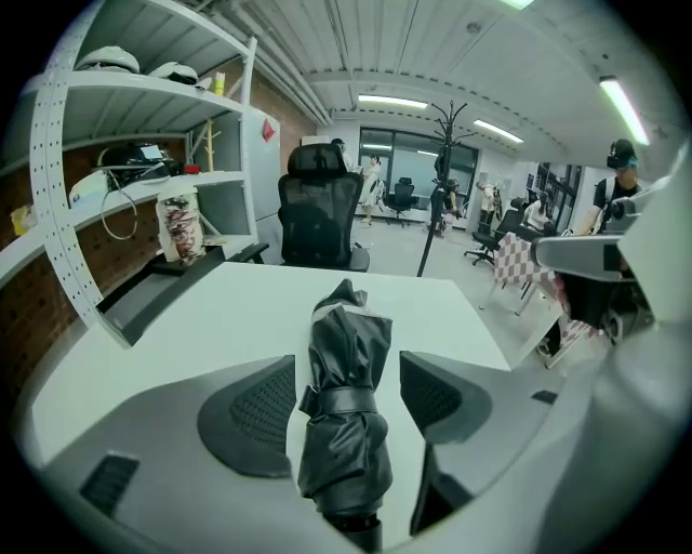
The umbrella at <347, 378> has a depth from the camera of 112 mm.
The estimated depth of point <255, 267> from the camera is 348 mm.
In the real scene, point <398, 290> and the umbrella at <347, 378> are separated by 220 mm, point to point.
